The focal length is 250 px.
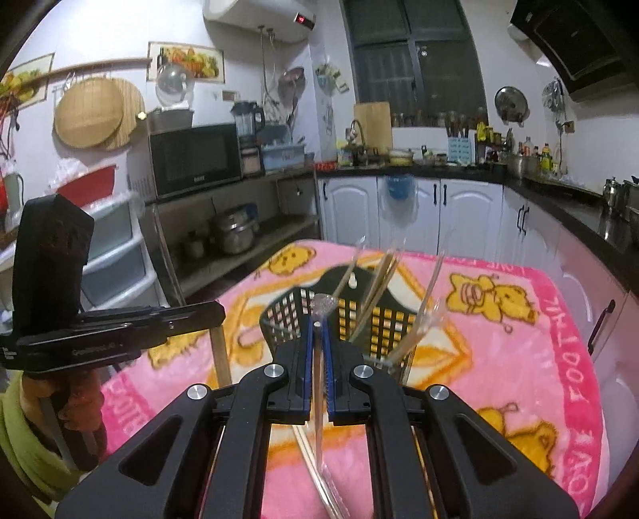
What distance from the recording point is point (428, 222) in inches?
56.08

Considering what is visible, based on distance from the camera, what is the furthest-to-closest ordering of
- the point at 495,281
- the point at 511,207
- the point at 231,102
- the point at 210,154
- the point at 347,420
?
the point at 231,102
the point at 511,207
the point at 210,154
the point at 495,281
the point at 347,420

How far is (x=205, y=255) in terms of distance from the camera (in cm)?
118.5

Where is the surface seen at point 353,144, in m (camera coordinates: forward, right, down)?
(1.743, 0.281, -0.919)

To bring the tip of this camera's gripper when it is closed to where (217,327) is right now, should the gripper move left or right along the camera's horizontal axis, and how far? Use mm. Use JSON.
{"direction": "left", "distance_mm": 71}

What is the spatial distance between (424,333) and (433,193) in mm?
1423

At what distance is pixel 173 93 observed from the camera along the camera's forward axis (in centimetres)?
91.3

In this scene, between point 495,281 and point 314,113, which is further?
point 314,113

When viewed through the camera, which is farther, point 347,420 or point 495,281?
point 495,281

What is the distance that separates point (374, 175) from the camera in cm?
147.8

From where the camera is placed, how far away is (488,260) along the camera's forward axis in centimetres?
130.2

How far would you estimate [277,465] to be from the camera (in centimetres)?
20.1

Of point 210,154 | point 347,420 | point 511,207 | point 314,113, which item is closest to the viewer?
point 347,420

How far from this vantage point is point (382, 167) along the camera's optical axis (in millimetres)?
1449

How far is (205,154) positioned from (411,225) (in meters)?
1.258

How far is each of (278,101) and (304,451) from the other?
2130 mm

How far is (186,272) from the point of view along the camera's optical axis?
1.031 metres

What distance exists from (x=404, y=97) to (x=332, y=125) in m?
0.715

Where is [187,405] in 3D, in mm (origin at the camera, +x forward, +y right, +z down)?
(57, -39, 43)

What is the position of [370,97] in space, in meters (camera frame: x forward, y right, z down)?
(1.843, 0.485, -1.514)

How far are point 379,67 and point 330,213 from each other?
1.524 metres

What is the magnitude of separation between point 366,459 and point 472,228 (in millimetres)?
1474

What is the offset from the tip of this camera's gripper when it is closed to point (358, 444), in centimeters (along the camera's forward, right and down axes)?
(8.9, 4.6, 17.0)

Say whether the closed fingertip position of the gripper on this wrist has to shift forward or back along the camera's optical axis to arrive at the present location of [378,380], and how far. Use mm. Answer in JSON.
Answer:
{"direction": "back", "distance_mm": 55}

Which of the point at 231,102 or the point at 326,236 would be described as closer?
the point at 231,102

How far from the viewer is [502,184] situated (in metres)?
1.083

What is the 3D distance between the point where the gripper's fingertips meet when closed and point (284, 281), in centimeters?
47.8
